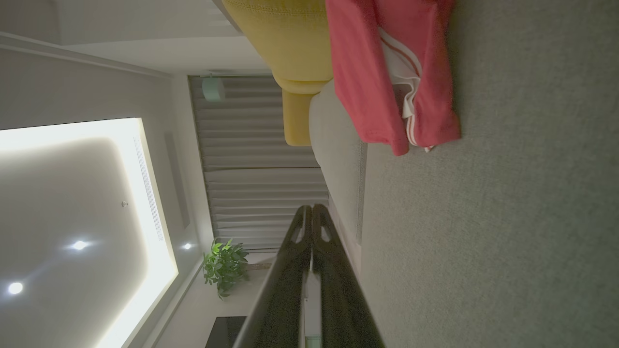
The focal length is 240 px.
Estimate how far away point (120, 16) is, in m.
1.547
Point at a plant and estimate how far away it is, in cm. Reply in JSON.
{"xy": [224, 271], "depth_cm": 358.2}
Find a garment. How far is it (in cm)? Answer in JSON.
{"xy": [411, 20], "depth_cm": 17.0}
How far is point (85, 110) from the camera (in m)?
2.074
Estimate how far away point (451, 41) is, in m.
0.175
